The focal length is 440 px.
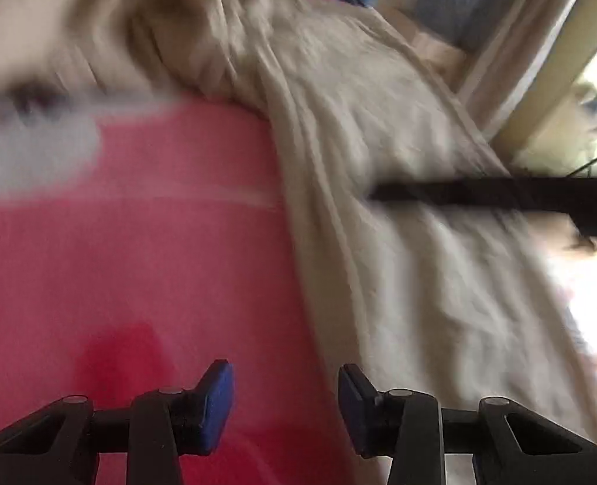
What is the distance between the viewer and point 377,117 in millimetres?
371

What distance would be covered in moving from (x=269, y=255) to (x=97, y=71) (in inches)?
6.87

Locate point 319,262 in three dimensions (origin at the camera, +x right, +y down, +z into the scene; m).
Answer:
(0.011, 0.011, 0.240)

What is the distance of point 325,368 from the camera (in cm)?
20.4

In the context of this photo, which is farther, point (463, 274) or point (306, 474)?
point (463, 274)

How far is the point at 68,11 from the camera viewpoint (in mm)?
220

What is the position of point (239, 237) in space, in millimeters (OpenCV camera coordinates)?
(-32, -3, 238)

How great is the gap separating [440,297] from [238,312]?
12.3cm

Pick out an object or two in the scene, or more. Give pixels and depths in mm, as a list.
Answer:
- bed (51, 266): 183 mm

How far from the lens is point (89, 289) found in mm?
185

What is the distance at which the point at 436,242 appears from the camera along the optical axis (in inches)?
11.21

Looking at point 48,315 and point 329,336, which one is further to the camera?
point 329,336

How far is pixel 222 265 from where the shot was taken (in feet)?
0.732

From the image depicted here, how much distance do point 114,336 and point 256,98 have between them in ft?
0.698

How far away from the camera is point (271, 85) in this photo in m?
0.316

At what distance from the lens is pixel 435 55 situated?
1440 millimetres

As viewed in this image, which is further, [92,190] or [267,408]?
[92,190]

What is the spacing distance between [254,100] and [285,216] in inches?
4.42
